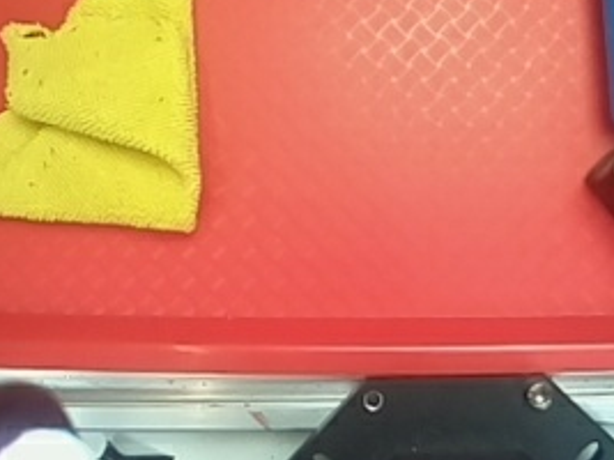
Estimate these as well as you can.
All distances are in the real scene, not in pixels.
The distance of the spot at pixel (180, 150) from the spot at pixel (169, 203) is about 0.021 metres.
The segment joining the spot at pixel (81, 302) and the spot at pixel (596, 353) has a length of 0.192 metres.
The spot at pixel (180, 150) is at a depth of 0.276 metres.
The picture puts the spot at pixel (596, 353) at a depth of 0.272 metres.
